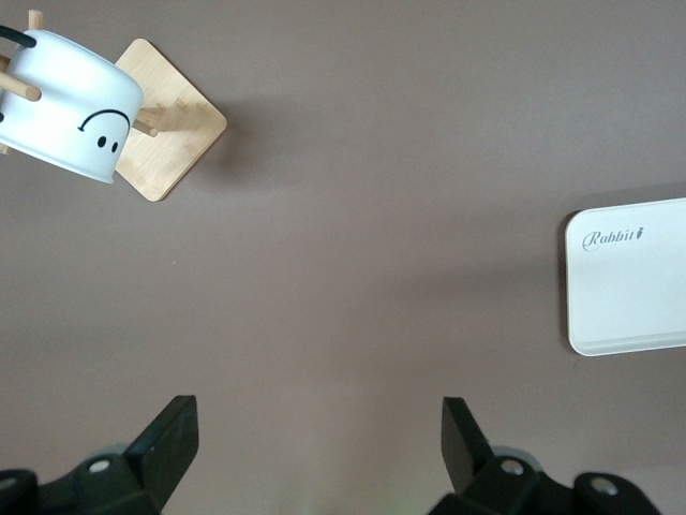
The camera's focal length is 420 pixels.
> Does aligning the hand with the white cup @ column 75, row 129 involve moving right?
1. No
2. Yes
1
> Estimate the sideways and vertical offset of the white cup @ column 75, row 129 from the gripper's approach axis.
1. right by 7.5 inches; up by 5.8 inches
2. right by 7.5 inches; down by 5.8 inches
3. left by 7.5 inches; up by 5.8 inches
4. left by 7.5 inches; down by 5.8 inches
3
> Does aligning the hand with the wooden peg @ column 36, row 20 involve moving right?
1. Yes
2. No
2
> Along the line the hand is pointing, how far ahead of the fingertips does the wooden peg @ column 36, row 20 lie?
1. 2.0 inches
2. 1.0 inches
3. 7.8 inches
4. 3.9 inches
3
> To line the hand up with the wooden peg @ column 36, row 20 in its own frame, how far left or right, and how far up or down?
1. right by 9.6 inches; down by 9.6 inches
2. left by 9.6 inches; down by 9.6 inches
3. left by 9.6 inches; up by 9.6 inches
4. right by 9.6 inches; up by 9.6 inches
3
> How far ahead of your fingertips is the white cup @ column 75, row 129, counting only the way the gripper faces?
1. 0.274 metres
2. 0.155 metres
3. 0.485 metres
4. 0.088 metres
2
